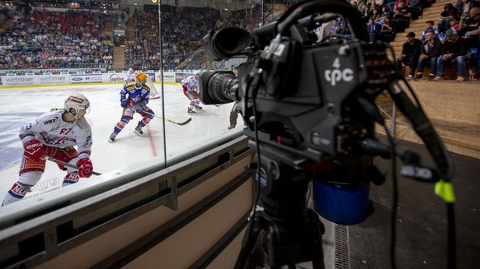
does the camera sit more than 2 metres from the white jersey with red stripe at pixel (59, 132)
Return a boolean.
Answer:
True
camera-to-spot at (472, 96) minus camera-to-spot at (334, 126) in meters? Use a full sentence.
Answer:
The offset in depth of the spot at (472, 96) relative to the spot at (334, 126) is 4.40 metres.
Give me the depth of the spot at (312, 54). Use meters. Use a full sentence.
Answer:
The z-distance from the camera to the spot at (312, 54) is 1.48 metres.
